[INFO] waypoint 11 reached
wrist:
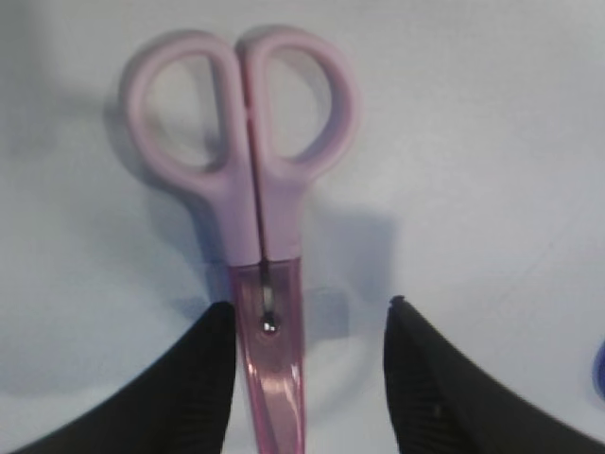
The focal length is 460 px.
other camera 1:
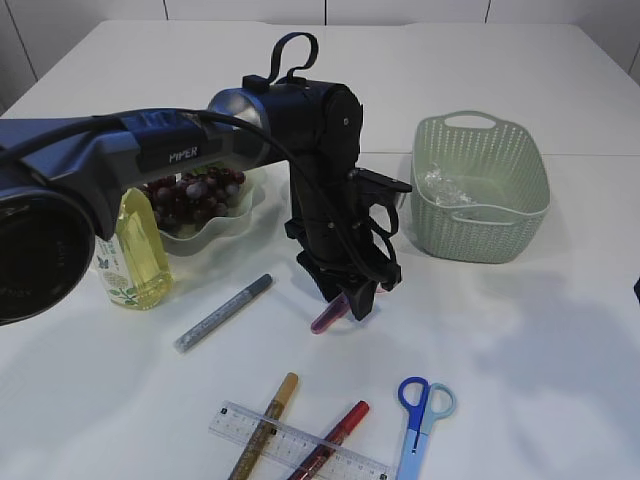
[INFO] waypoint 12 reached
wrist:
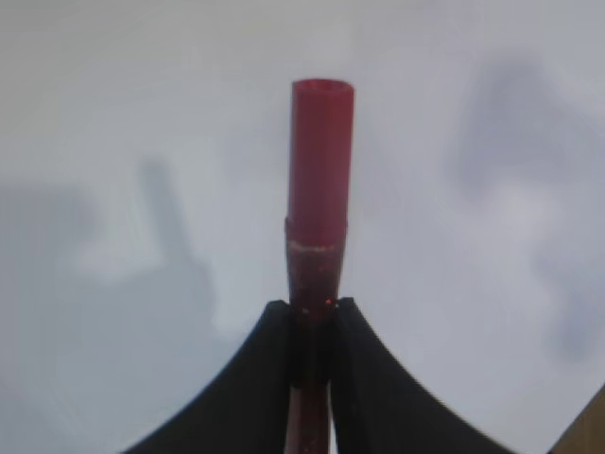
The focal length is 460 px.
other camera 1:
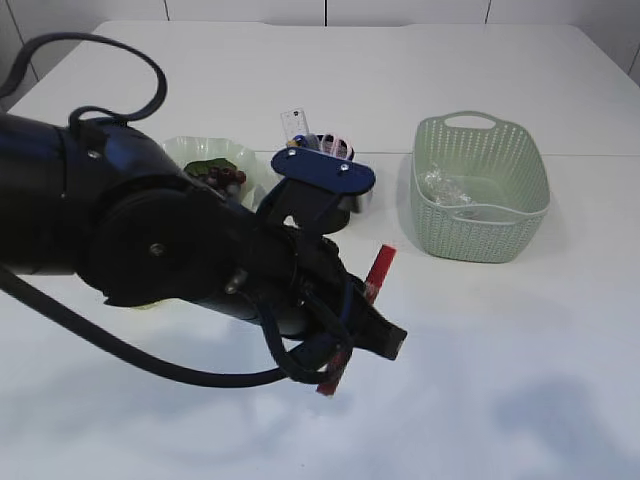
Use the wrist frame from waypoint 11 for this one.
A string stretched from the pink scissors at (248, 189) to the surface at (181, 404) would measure 5.4 centimeters.
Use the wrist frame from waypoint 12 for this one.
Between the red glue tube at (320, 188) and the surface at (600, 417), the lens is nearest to the red glue tube at (320, 188).
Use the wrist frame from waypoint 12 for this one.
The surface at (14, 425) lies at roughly 20.3 centimeters from the camera.
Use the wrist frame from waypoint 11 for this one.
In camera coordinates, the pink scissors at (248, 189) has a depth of 11.4 centimeters.
